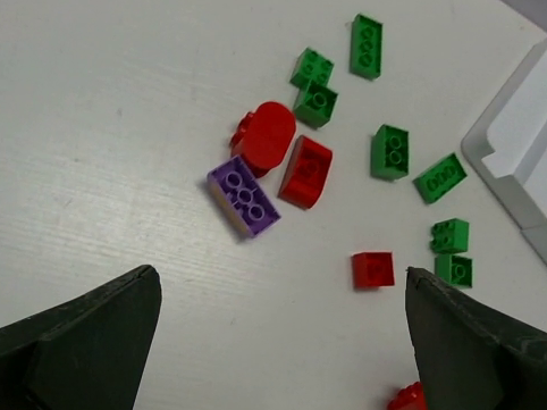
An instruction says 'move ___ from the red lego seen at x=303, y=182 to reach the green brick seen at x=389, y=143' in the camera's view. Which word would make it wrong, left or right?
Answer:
left
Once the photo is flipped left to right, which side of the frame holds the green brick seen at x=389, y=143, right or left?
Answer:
left
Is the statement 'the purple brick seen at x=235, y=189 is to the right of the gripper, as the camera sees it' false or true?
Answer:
false
